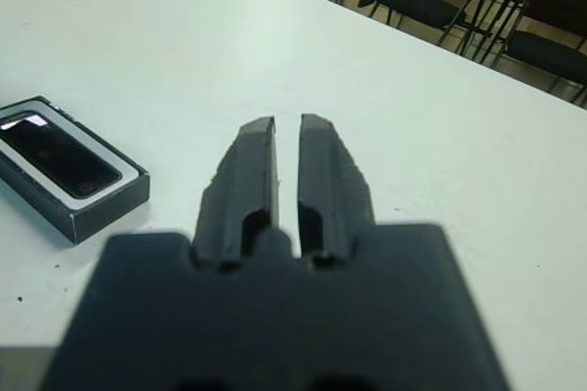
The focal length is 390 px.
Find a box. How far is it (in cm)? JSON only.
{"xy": [79, 213], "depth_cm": 19.3}
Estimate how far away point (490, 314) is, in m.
0.23
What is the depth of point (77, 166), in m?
0.22
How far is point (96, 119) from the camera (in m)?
0.29
